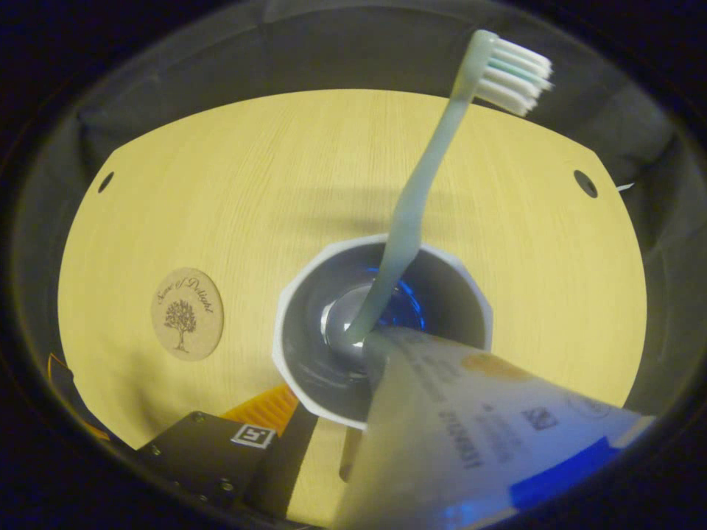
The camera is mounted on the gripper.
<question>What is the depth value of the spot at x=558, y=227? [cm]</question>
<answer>About 17.7 centimetres.</answer>
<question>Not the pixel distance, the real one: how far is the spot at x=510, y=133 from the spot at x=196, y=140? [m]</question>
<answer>About 0.432 metres.</answer>
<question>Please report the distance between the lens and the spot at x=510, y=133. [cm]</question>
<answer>About 21.9 centimetres.</answer>
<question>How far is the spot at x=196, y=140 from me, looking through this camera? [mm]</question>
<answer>About 230 millimetres.</answer>
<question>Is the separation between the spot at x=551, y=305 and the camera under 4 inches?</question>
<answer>No.</answer>
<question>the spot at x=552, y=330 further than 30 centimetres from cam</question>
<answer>No.</answer>
